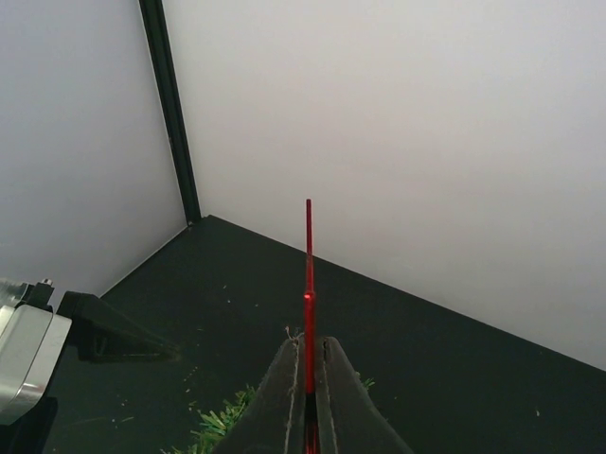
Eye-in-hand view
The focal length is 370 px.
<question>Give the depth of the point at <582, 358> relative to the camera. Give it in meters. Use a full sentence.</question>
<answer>Along the camera's viewing axis, the point at <582, 358> is 0.660m out.</answer>
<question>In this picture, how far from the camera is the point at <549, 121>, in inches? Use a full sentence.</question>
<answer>Along the camera's viewing axis, the point at <549, 121> is 18.9in out.</answer>
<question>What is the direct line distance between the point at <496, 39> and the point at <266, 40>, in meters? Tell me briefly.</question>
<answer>Straight-line distance, the point at <496, 39> to the point at <266, 40>: 0.348m.</answer>
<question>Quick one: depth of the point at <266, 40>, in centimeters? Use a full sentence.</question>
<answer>From the lens, the point at <266, 40> is about 61.4cm away.</answer>
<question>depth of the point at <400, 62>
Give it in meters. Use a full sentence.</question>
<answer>Seen from the camera, the point at <400, 62> lies at a depth of 0.531m.</answer>
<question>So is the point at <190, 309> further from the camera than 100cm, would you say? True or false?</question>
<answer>False</answer>
